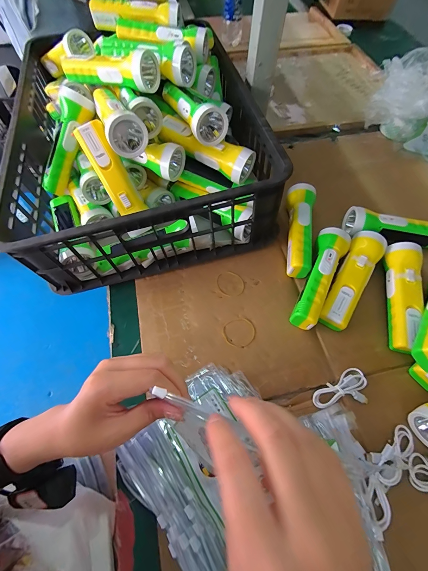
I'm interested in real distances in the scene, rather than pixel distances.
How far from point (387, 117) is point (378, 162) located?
0.342 feet

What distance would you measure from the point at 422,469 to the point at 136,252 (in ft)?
1.512

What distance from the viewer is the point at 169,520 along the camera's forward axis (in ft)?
0.880

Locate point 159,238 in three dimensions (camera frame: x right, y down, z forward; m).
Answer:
(-0.078, -0.066, 0.375)

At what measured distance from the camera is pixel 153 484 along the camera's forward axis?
292mm

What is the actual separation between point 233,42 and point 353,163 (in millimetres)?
604

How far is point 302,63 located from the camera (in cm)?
81.3

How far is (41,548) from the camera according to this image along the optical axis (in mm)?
295

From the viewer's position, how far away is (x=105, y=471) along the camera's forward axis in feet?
1.365

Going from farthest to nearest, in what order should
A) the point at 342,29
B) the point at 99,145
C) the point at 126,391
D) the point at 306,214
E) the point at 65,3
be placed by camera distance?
the point at 342,29 → the point at 65,3 → the point at 306,214 → the point at 99,145 → the point at 126,391

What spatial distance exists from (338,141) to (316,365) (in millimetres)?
530

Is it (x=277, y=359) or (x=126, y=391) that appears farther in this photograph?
(x=277, y=359)

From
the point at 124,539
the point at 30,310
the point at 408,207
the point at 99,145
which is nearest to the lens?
the point at 124,539

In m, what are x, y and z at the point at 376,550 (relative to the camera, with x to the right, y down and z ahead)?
(0.164, 0.266, 0.265)

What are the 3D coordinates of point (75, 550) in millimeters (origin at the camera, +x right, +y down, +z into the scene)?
(-164, 312, 312)

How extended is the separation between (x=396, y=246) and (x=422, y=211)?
0.197m

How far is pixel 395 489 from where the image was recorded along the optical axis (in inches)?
12.13

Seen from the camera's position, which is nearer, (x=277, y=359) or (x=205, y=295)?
(x=277, y=359)

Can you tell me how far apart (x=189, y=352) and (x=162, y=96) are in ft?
1.469

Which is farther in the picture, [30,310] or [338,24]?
[30,310]

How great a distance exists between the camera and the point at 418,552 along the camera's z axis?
287 millimetres

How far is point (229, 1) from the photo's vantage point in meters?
0.750

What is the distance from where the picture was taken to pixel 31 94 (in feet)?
1.690
